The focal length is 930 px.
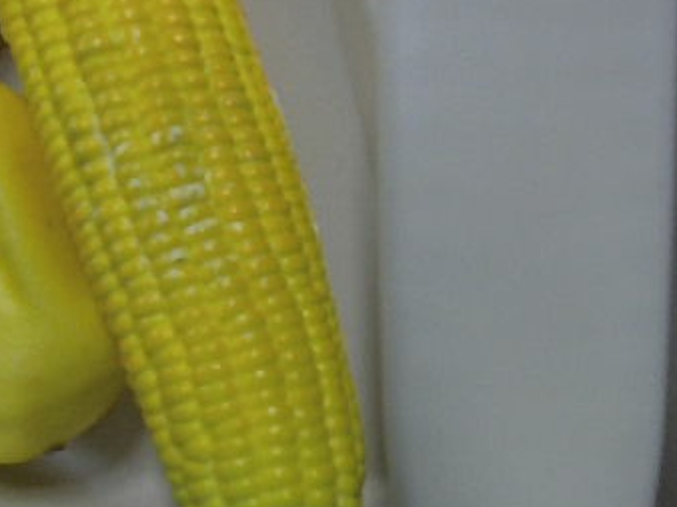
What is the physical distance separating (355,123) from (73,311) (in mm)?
83

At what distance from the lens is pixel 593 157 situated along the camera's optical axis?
119 mm

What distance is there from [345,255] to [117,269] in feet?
0.213

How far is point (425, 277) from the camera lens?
122 mm

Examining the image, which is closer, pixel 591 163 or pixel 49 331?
pixel 591 163

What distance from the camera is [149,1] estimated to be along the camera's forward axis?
200 millimetres

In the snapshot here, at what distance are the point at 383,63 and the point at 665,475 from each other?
14.6cm

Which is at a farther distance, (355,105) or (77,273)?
(355,105)

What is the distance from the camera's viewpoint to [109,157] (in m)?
0.195

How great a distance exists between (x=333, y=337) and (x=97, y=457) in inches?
3.12

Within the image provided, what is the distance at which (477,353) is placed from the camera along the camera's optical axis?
0.396ft

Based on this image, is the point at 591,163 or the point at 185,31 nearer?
the point at 591,163

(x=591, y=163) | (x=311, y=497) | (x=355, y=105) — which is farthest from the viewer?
(x=355, y=105)

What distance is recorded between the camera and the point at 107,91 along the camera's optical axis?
19.6cm

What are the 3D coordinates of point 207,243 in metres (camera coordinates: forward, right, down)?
(0.192, -0.026, -0.002)

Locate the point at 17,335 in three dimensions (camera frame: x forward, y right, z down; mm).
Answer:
(203, -68, 17)

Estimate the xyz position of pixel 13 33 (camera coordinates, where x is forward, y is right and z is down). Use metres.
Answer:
(0.206, -0.069, -0.047)

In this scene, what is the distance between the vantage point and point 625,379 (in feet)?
0.393

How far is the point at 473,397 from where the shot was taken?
121mm

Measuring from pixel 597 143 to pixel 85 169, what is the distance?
0.380 ft

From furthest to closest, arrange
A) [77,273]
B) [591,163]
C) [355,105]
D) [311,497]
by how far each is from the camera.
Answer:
[355,105], [77,273], [311,497], [591,163]

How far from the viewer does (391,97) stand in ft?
0.401
